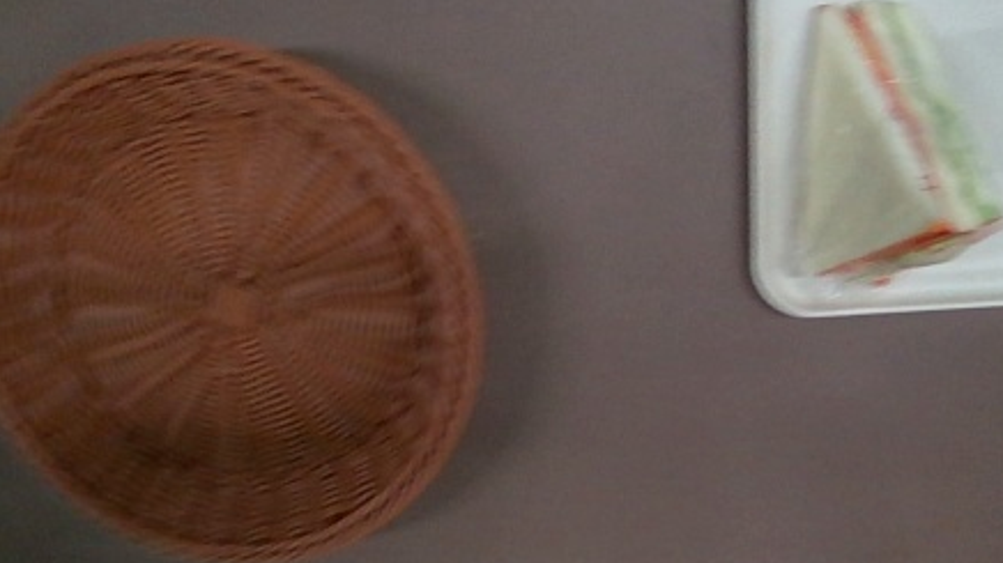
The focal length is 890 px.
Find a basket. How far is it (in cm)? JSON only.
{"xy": [219, 302], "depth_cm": 52.8}
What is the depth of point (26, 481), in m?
0.583
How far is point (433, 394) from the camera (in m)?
0.506
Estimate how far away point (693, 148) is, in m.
0.496
